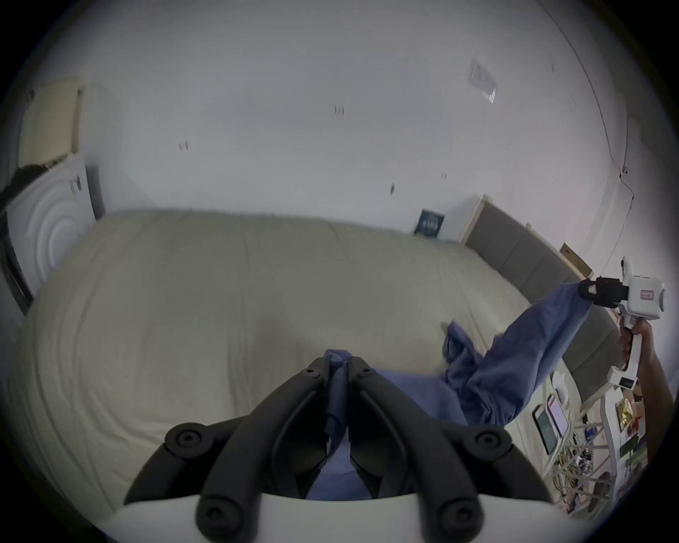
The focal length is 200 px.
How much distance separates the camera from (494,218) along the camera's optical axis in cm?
87.7

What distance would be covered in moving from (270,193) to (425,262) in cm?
71.1

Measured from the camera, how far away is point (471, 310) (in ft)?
1.865

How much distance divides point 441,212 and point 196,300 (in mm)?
1188

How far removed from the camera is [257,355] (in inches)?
13.01

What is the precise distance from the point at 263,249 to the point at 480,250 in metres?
1.102

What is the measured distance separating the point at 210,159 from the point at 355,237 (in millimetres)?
704

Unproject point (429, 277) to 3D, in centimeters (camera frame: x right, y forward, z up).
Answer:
(32.2, 67.7, -2.0)

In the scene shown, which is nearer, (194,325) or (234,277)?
(194,325)

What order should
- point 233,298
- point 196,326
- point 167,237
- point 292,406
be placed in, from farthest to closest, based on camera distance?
point 167,237 > point 233,298 > point 196,326 > point 292,406

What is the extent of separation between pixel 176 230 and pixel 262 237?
1.127ft

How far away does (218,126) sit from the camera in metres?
0.565

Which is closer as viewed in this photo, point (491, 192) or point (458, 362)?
point (458, 362)

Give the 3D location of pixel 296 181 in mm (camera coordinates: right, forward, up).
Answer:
(-185, 792, 386)

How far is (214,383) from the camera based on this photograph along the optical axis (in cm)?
26.4

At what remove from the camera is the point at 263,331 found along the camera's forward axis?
0.374 meters

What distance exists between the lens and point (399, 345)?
42.2cm

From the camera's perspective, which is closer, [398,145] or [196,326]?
[196,326]

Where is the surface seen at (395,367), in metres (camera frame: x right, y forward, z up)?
(0.113, 0.374, -0.196)

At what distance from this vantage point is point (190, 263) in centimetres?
46.3

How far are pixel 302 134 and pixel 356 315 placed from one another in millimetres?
712

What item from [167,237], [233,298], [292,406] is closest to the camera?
[292,406]

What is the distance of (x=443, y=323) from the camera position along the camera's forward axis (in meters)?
0.504
